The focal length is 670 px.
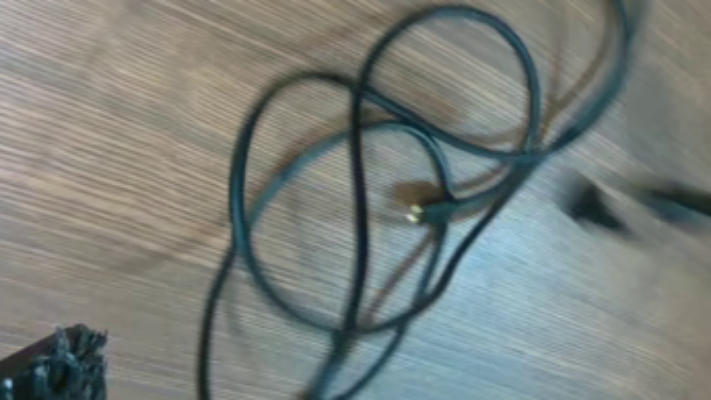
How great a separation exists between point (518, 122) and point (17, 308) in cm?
26.4

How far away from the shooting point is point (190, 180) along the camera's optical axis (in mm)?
321

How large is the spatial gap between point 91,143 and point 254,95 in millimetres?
73

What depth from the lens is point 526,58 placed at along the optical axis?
0.367 metres

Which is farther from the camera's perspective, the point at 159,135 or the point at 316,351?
the point at 316,351

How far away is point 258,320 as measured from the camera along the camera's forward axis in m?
0.355

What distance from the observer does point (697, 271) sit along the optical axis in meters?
0.471

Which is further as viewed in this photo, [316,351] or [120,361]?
[316,351]

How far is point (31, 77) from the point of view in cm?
28.5

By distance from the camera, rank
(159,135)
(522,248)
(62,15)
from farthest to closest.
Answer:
(522,248) > (159,135) > (62,15)

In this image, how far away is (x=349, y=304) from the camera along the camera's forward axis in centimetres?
37.2

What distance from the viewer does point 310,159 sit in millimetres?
339

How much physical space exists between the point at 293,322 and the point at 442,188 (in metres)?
0.106

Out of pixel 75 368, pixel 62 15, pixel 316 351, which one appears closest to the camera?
pixel 75 368

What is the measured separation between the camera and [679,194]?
0.442 m

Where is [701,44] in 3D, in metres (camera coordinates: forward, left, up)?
(0.411, -0.228, 0.102)

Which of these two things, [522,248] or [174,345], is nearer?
[174,345]

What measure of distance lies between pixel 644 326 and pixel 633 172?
11.9 cm

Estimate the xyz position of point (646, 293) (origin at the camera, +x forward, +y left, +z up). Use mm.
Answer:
(457, -204, -66)

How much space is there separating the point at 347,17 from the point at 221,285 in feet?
0.476

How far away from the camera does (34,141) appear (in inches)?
11.55

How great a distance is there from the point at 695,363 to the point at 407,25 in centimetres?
35.8

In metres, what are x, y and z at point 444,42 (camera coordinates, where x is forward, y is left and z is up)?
(0.345, -0.047, 0.083)
